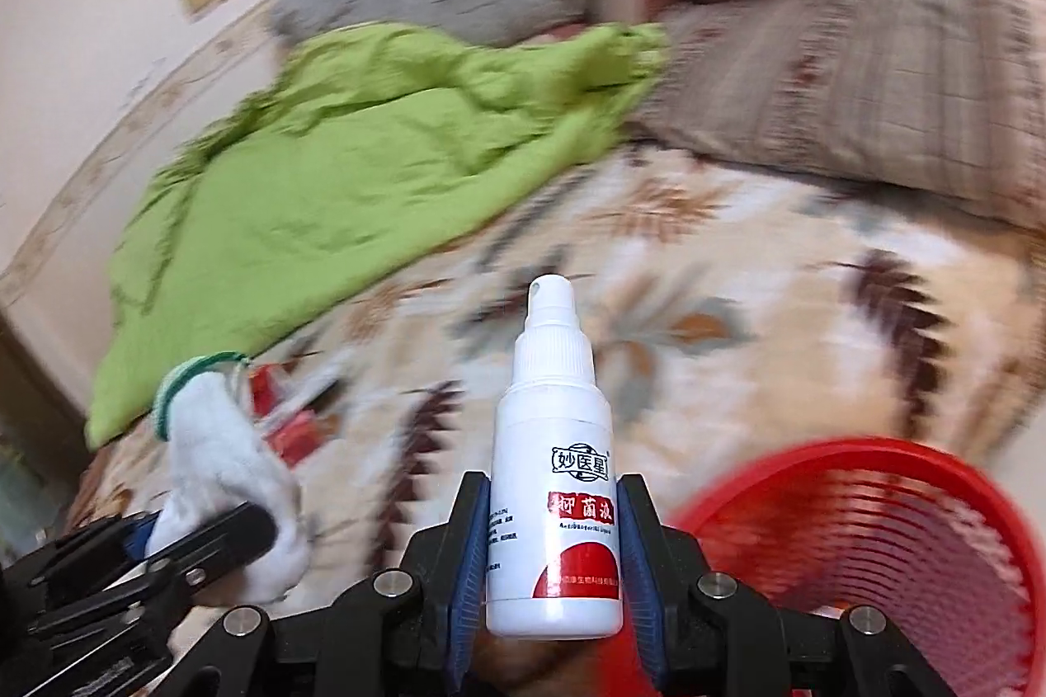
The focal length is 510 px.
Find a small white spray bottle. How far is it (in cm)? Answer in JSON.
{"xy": [554, 488], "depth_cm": 10.4}
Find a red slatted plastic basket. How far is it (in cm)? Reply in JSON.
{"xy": [921, 529], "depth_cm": 19.5}
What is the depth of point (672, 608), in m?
0.07
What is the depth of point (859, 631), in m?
0.06
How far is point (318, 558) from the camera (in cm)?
32.1
